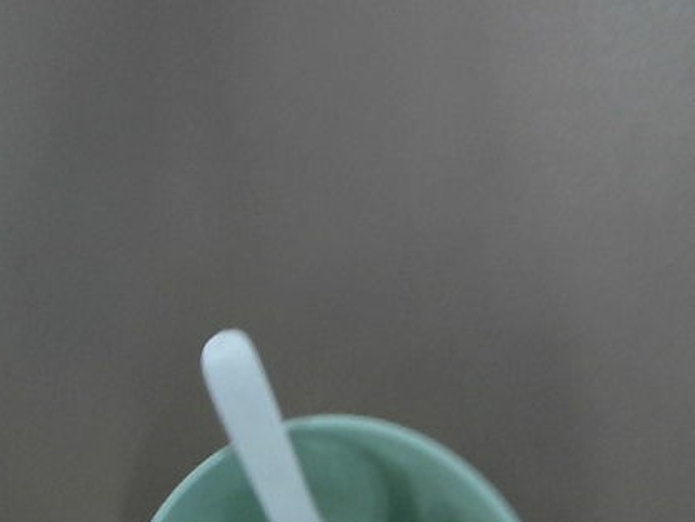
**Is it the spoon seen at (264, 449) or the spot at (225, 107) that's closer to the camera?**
spoon seen at (264, 449)

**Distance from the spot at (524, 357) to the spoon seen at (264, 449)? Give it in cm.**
11

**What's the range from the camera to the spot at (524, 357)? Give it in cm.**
29

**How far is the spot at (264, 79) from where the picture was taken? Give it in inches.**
13

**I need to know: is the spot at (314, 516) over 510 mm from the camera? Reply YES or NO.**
NO.

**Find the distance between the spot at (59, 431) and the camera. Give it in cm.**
31

